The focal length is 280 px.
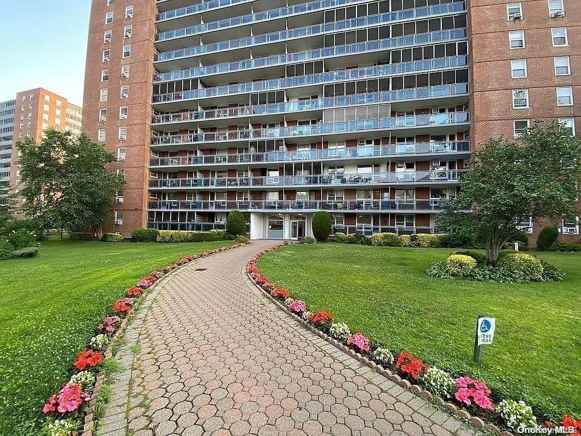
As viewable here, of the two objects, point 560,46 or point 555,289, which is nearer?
point 555,289

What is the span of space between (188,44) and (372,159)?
86.4 feet

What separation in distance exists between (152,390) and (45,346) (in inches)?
99.3

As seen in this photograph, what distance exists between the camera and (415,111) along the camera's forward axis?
87.8ft

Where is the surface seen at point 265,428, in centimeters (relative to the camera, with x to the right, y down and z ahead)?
(-25, 212, 281)

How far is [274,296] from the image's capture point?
736 centimetres

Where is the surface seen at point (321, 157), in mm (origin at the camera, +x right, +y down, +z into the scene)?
(3029, -5968, 27562)

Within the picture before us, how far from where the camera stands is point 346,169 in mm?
28297

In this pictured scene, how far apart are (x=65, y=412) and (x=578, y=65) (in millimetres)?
34786

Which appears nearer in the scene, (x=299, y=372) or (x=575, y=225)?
(x=299, y=372)

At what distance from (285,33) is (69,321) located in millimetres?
32328

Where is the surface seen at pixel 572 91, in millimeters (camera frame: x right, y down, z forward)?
(22301, -9967, 21969)

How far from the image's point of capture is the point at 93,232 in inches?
1259

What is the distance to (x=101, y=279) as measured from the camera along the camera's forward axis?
9.44 m

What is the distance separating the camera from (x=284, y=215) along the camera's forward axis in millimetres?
30250

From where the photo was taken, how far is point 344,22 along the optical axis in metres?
27.6

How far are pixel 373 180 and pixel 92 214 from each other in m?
28.0

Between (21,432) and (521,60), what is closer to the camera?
(21,432)

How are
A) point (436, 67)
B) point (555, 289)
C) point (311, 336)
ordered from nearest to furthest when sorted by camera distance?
point (311, 336), point (555, 289), point (436, 67)

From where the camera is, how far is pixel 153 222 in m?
32.0

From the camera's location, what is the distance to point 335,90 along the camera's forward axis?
27.9 meters

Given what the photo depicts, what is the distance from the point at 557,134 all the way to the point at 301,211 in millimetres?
19816

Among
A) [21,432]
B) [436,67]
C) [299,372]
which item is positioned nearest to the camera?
[21,432]
